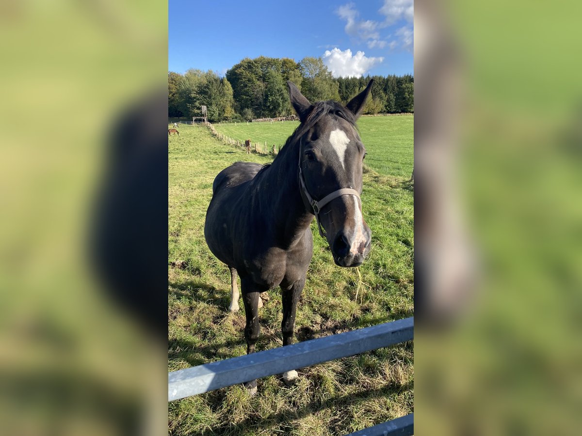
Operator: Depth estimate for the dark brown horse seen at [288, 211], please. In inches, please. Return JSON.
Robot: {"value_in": 82.0}
